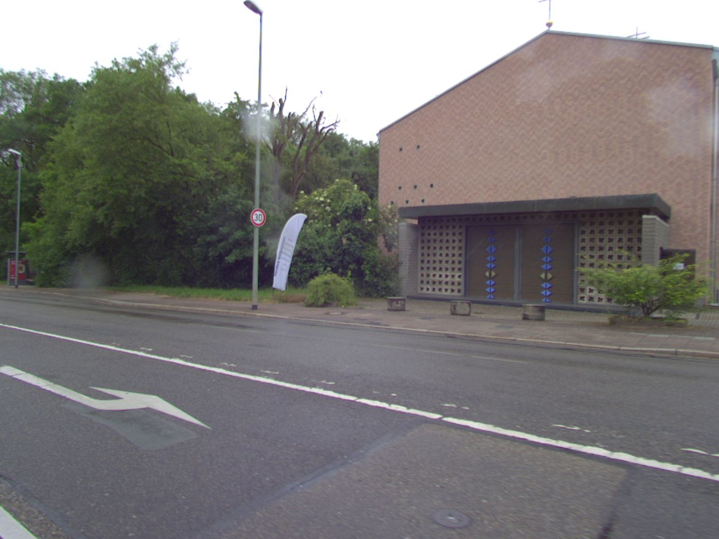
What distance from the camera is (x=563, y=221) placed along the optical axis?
19.7 metres

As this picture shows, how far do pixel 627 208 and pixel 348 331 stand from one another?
11.9 metres

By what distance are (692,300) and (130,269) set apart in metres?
30.5

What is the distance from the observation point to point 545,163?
2365 centimetres

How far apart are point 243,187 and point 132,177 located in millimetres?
5640

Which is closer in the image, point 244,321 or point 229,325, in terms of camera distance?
point 229,325

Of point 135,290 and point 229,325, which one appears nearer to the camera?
point 229,325

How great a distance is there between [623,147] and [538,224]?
536 cm

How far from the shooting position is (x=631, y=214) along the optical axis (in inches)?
732

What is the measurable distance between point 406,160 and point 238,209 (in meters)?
9.62

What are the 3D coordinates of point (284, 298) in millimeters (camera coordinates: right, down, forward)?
(-3072, 1163, 20529)

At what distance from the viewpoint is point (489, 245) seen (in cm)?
2155

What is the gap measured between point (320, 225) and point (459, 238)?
254 inches

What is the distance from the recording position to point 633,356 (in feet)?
30.4

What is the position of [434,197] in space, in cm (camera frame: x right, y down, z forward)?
(392, -367, 2681)

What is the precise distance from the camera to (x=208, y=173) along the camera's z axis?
26.2 meters

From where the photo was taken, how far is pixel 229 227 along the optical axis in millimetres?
24947

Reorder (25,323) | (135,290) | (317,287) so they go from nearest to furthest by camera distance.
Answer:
(25,323) < (317,287) < (135,290)

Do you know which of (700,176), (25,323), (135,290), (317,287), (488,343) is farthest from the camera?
(135,290)

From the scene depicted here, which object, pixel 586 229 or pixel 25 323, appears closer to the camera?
pixel 25 323

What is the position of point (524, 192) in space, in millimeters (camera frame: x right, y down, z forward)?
(7690, -3538, 24230)

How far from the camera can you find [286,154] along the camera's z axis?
4492 centimetres

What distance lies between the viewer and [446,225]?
22.5 m
